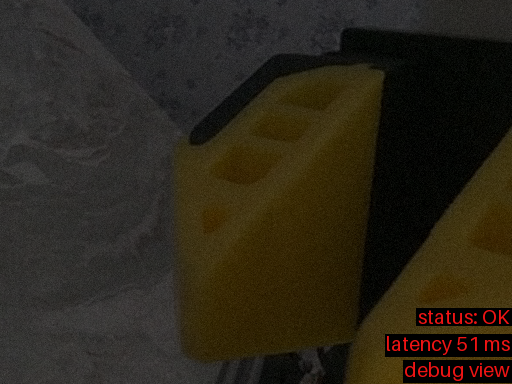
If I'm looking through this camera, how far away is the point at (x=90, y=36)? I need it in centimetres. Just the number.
67.6
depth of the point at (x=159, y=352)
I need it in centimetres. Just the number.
47.4
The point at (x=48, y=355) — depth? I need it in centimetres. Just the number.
39.5
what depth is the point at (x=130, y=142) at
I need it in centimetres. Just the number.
61.6
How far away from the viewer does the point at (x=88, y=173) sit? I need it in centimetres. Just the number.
53.9
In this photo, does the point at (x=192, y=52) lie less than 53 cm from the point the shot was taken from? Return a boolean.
False
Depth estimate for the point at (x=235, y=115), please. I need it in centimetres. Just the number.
11.3
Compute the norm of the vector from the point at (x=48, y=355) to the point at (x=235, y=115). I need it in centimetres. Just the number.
32.6
